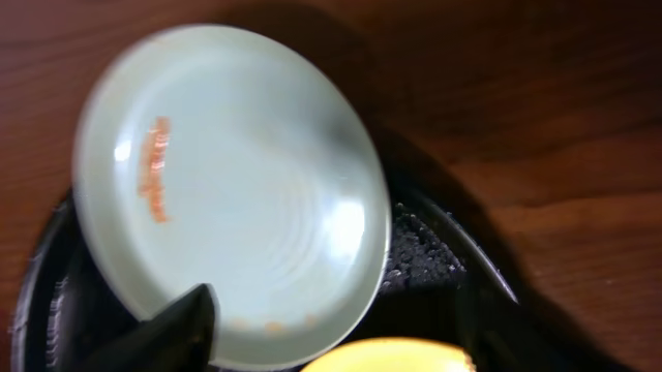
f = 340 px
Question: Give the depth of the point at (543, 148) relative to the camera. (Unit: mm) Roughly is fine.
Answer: 163 millimetres.

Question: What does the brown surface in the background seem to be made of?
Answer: Wood.

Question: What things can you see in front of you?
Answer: A pale plate with orange smears, a dark rack or tray, a yellow item, and a wooden surface.

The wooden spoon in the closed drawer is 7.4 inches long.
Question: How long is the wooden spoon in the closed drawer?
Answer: The wooden spoon in the closed drawer is 7.4 inches long.

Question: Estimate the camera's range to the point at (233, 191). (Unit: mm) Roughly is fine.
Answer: 191 millimetres.

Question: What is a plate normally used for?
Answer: A plate is normally used for serving and eating food.

